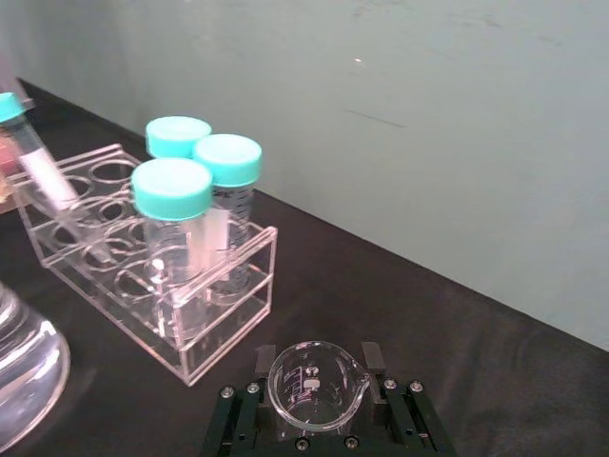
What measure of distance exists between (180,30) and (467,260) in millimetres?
763

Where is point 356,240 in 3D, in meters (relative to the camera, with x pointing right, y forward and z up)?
(0.048, 0.341, -0.010)

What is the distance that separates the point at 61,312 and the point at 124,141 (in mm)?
264

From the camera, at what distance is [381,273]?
0.311 meters

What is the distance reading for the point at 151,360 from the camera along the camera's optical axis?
0.738 feet

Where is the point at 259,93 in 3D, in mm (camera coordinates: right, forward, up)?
(-90, 773, 281)

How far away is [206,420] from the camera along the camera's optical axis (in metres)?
0.202

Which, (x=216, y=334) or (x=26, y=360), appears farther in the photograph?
(x=216, y=334)

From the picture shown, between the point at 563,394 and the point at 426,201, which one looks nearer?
the point at 563,394

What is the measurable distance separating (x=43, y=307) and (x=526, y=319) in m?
0.347

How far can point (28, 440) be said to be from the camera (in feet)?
0.599

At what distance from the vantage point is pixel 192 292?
0.179 meters

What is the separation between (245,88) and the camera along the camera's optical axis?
0.786 m

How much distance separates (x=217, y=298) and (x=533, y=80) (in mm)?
532

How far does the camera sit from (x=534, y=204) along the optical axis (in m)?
0.593

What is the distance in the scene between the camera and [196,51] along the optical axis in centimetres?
80.8

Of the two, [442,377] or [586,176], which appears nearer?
[442,377]

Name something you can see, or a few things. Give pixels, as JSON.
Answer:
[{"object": "small glass beaker", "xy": [314, 392]}]
